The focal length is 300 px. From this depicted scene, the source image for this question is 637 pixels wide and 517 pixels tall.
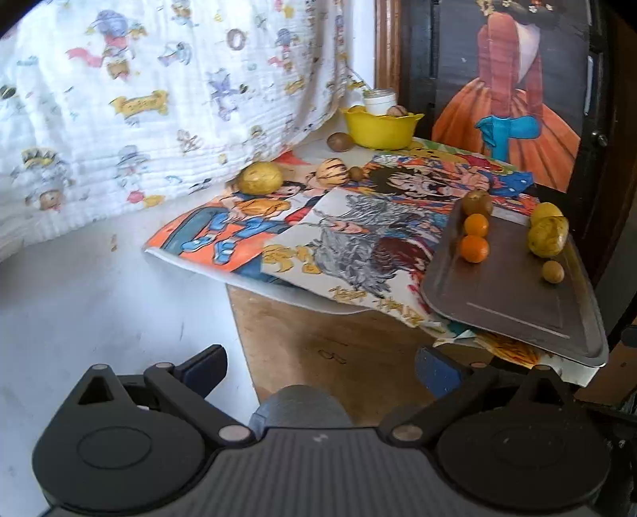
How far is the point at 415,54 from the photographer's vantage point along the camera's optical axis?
782 millimetres

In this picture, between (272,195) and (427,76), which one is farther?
(427,76)

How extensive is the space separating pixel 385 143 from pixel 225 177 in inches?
17.14

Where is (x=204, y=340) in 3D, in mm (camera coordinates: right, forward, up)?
(-204, 478, -112)

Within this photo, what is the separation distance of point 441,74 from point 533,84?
0.348 metres

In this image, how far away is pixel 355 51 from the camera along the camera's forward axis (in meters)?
0.686

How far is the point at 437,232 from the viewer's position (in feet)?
1.125

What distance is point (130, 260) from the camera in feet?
0.995

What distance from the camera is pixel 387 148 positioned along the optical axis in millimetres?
670

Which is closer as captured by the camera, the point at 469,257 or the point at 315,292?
the point at 315,292

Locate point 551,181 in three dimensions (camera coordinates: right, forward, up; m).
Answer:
(0.882, 0.836, 0.361)

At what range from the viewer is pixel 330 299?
0.235 metres

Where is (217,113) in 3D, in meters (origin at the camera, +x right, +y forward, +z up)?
(-0.132, 0.319, 0.208)

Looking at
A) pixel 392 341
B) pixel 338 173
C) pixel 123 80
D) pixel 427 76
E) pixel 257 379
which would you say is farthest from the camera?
pixel 427 76

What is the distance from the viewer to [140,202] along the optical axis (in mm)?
281

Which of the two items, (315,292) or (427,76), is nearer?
(315,292)

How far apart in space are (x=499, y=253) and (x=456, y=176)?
0.288 metres

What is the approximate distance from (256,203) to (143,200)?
0.545 feet

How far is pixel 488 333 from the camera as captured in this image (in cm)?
20.8

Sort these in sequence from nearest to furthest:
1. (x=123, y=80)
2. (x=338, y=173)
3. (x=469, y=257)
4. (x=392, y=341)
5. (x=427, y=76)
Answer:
(x=123, y=80) → (x=469, y=257) → (x=392, y=341) → (x=338, y=173) → (x=427, y=76)

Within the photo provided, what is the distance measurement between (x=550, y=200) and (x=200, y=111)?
3.938 ft

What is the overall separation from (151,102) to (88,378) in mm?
288

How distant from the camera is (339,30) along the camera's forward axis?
1.733 feet
